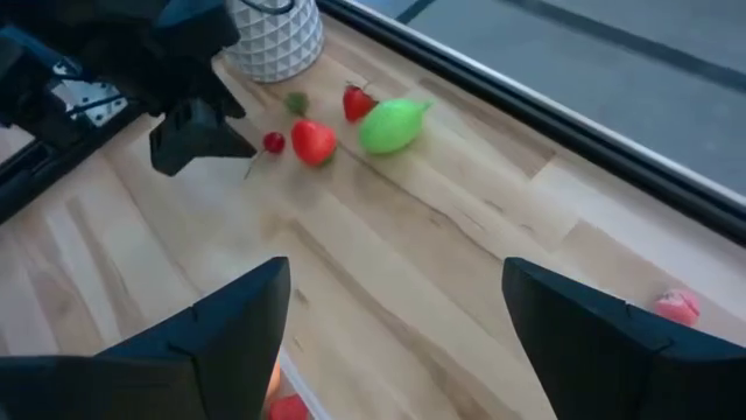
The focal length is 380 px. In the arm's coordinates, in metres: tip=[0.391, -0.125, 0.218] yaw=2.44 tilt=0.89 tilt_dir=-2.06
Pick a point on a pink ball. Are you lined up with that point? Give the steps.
Pink ball: at (677, 305)
Going straight down, the gripper lands at: (453, 364)
Offset right in the picture ≈ 0.162 m
Offset up in the picture ≈ 0.033 m
Picture right, in the arm's axes = (cos(yaw), sin(yaw)) = (cos(2.44), sin(2.44)) = (-0.764, 0.645)
Picture up, in the arm's axes = (-sin(yaw), cos(yaw)) = (-0.645, -0.764)
Move = offset right × picture right + offset up × picture up = 0.162 × (-0.764, 0.645) + 0.033 × (-0.645, -0.764) = (-0.145, 0.079) m
New position = tip + move = (0.391, -0.125) + (-0.145, 0.079) = (0.246, -0.046) m
Length of the move = √((-0.145)² + 0.079²) = 0.165 m
Lined up (within 0.02 m)? 0.165 ≥ 0.02, so no
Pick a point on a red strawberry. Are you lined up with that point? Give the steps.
Red strawberry: at (358, 103)
Going straight down, the gripper lands at: (453, 364)
Offset right in the picture ≈ -0.075 m
Offset up in the picture ≈ 0.261 m
Picture right, in the arm's axes = (cos(yaw), sin(yaw)) = (cos(2.44), sin(2.44)) = (-0.764, 0.645)
Picture up, in the arm's axes = (-sin(yaw), cos(yaw)) = (-0.645, -0.764)
Move = offset right × picture right + offset up × picture up = -0.075 × (-0.764, 0.645) + 0.261 × (-0.645, -0.764) = (-0.111, -0.248) m
New position = tip + move = (0.391, -0.125) + (-0.111, -0.248) = (0.280, -0.373) m
Length of the move = √((-0.111)² + (-0.248)²) = 0.272 m
Lined up (within 0.02 m)? 0.272 ≥ 0.02, so no
